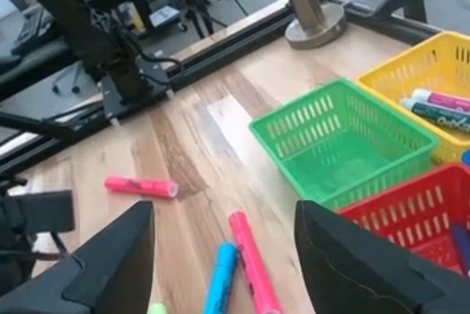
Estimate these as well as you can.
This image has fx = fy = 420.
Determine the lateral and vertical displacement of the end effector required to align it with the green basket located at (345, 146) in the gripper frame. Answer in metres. right: 0.159, down: 0.104
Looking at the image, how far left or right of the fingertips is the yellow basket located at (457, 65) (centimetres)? right: 26.9
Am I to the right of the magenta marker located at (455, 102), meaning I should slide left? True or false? False
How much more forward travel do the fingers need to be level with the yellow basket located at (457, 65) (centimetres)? 33.2
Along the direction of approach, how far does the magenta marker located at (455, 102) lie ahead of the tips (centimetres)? 28.9
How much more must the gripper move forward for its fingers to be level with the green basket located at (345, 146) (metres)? 0.318
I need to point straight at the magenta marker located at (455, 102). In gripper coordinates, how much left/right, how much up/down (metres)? right: 0.246, down: 0.048
